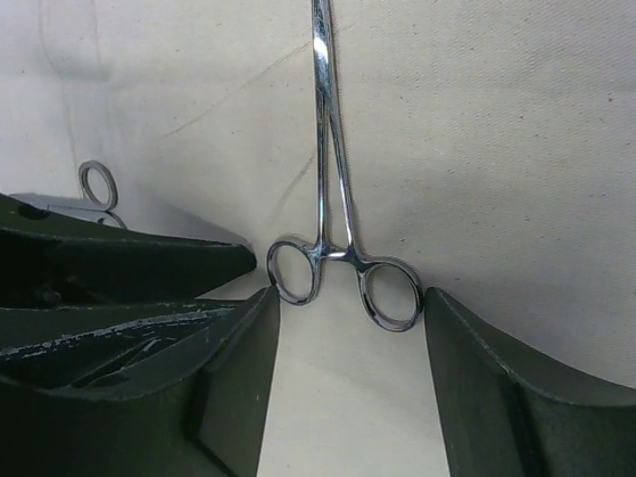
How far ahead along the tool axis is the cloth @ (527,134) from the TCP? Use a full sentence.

The forward offset of the cloth @ (527,134) from the gripper's fingertips along the gripper's axis is 1.5 cm.

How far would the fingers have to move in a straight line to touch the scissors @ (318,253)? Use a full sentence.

The Euclidean distance from the gripper fingertips to the scissors @ (318,253) is 2.7 cm.

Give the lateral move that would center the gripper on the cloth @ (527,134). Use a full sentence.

For the fingers to line up with the cloth @ (527,134), the hand should shift 4.6 cm to the right.

